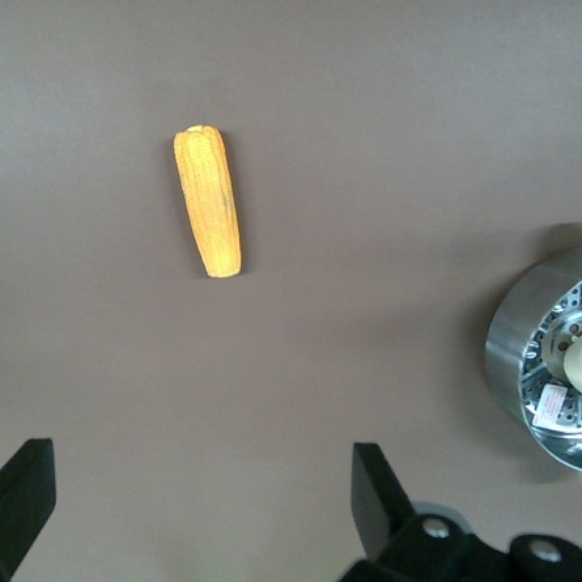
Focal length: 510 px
Prompt: How far are the tips of the gripper jaws from the corn at [199, 147]? Roughly is fine.
Response: Around 15 in.

